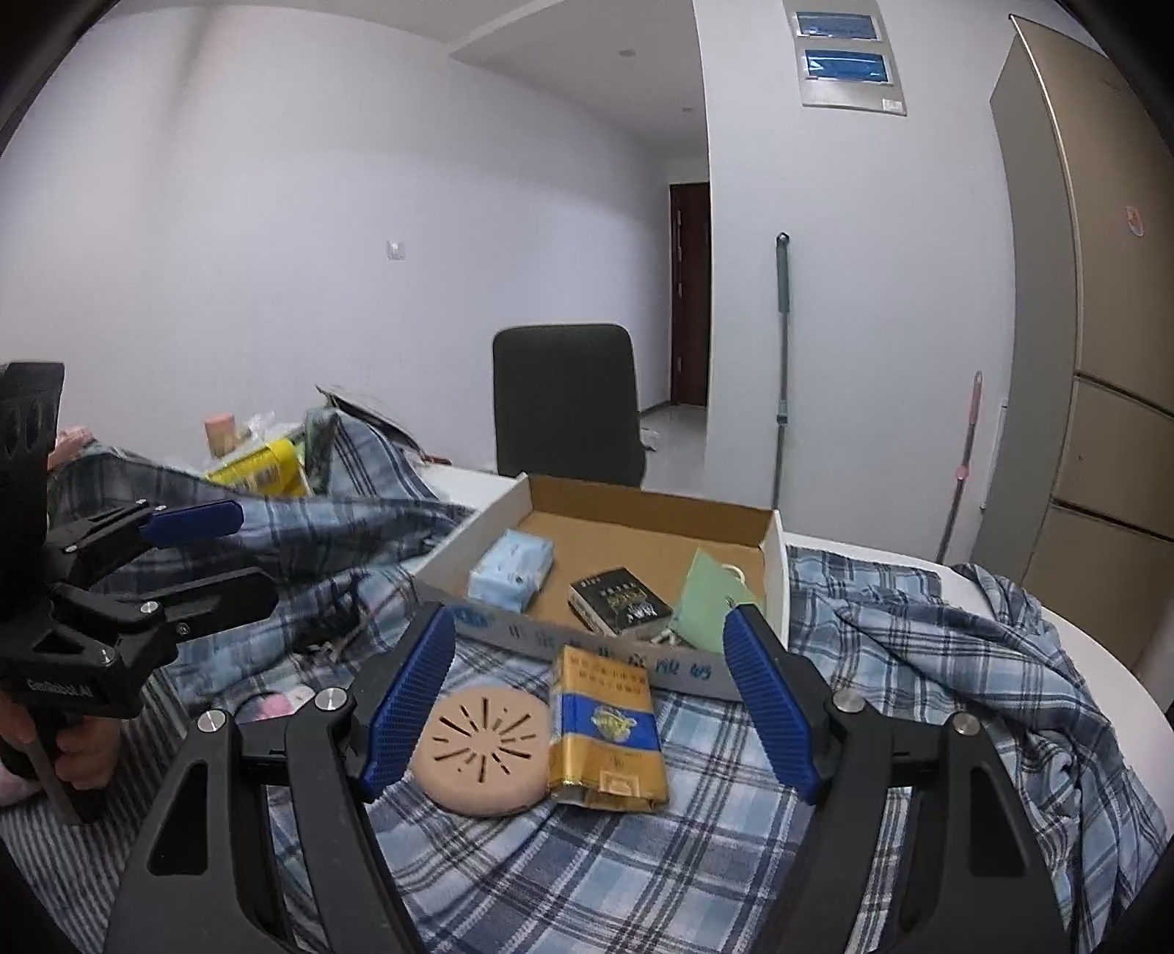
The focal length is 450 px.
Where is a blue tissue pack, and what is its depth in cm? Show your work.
Location: (511, 571)
Edges: (480, 559), (544, 581)
Size in the image = √((544 − 480)² + (581 − 559)²) = 68 px
Real size ≈ 5.0 cm
Distance = focal length × real size ÷ size in the image = 450 × 5.0 ÷ 68 = 33.1 cm
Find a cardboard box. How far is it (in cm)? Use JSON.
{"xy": [601, 528], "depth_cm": 42.1}
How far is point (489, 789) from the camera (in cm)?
16.8
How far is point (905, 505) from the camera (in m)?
1.110
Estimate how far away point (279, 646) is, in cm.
24.8
